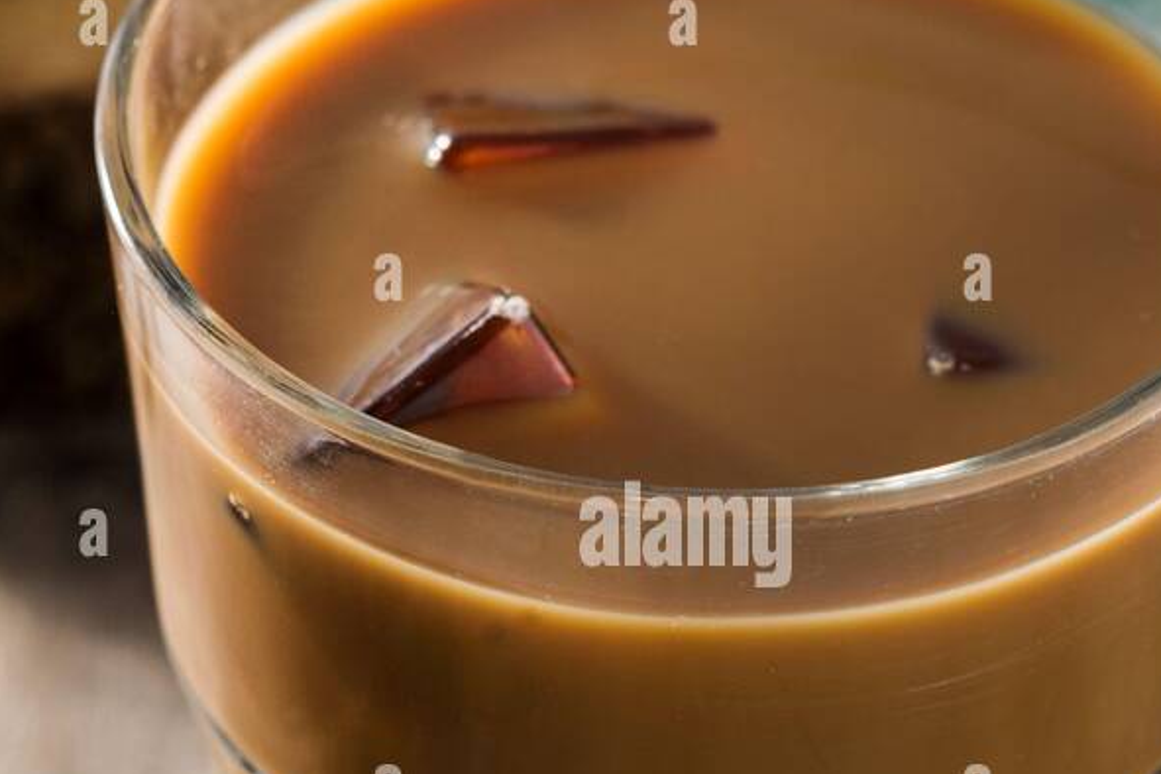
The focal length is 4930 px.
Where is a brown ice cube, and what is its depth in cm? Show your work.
Position in the image: (541, 128)
Endpoints: (421, 130), (712, 122)
Span in the image = √((712 - 421)² + (130 - 122)²) = 291 px
Actual span ≈ 2.1 cm
Distance = focal length · actual span / span in the image = 4930 · 2.1 / 291 = 35.6 cm
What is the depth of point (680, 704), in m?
0.329
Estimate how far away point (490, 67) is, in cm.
36.6
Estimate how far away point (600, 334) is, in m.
0.343
